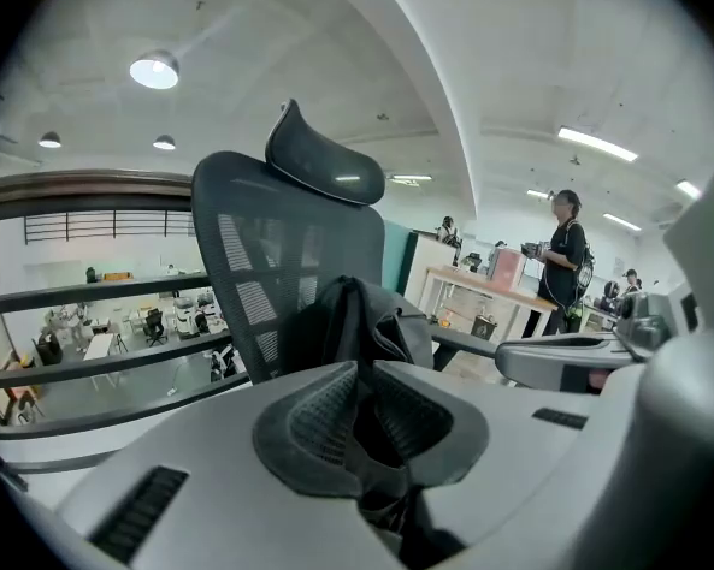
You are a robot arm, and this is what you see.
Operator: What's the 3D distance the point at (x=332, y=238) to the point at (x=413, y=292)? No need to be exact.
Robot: Just about 102 centimeters.
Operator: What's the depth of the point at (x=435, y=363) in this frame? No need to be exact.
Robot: Maybe 55 centimeters.
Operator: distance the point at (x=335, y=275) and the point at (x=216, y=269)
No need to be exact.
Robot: ~24 centimeters
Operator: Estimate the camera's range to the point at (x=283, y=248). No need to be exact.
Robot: Estimated at 28 centimeters.
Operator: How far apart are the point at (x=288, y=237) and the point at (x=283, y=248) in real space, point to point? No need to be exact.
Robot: It comes to 2 centimeters.
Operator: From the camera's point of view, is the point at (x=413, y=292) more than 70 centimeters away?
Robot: Yep.
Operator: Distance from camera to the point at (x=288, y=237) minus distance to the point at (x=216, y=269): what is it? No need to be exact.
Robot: The point at (x=288, y=237) is 10 centimeters farther back.
